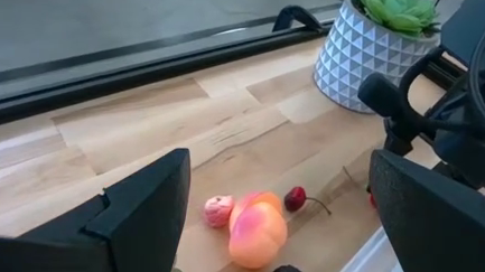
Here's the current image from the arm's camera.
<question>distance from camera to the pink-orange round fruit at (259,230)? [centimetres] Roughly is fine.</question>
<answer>Roughly 30 cm</answer>
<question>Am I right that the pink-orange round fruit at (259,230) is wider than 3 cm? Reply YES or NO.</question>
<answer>YES</answer>
